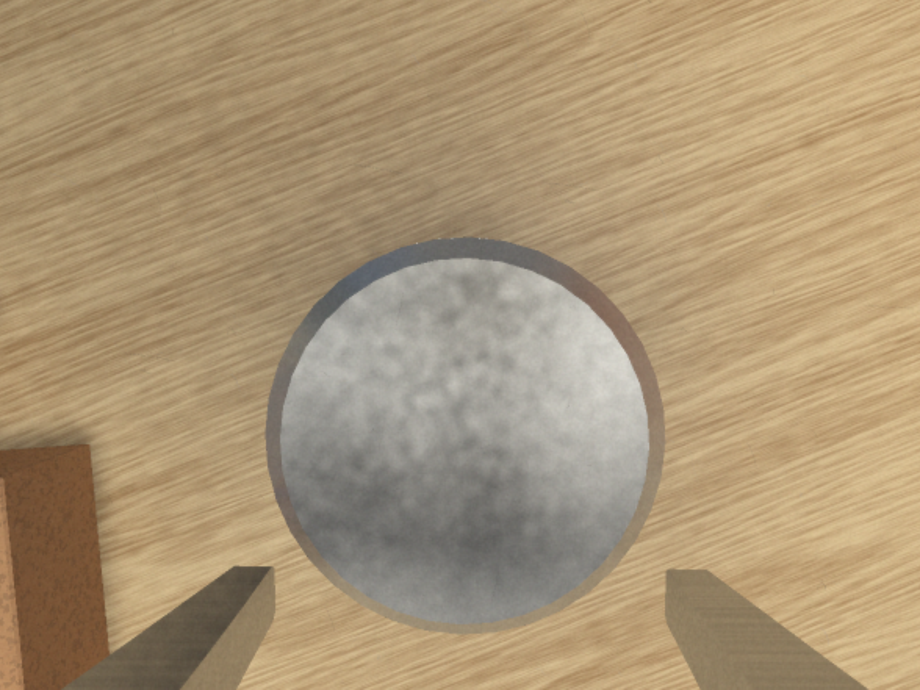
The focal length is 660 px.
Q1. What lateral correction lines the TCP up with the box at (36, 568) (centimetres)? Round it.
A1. Roughly 13 centimetres to the left.

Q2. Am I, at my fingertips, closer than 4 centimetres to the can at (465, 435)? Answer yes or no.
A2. yes

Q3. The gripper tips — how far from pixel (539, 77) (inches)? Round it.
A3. 7 inches in a straight line.

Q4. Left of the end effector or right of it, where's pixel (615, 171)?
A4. Right, judging by the image.

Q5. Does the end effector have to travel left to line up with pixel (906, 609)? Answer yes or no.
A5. no

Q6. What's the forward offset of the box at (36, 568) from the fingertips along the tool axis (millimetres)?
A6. Looks like 81 millimetres.

